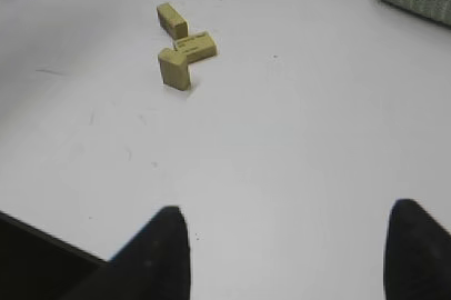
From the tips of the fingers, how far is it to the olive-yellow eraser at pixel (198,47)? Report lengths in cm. Estimated at 36.8 cm.
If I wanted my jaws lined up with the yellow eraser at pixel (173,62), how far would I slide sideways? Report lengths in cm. That's 8.6 cm to the left.
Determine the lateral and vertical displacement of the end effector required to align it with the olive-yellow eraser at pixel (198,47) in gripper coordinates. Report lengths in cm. The sideways and vertical offset from the gripper's axis to the olive-yellow eraser at pixel (198,47) is 7.2 cm to the left and 5.4 cm down.
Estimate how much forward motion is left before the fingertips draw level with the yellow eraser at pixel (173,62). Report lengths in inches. The yellow eraser at pixel (173,62) is 12.4 in ahead.
